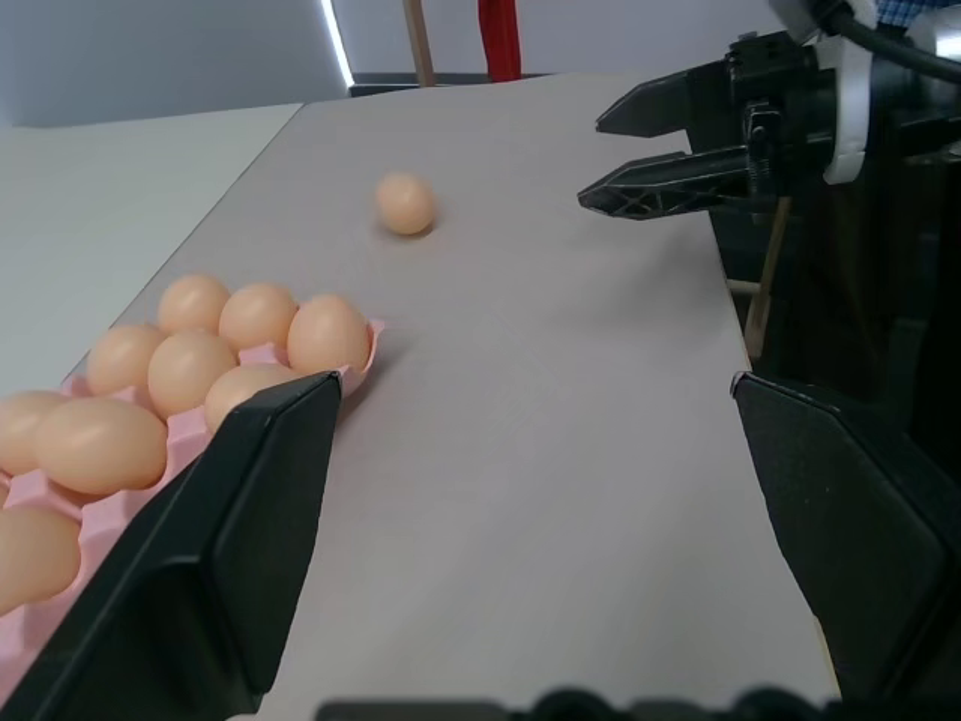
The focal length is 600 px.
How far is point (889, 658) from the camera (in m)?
0.064
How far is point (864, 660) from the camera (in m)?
0.068
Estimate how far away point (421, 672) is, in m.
0.198
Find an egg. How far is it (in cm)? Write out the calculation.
Pixel: (101, 446)
Edge pixels: (35, 446), (165, 446)
Size in pixels = 165 − 35 = 130 px
Real size ≈ 5.0 cm
Depth = focal length × real size / size in pixels = 600 × 5.0 / 130 = 23.1 cm
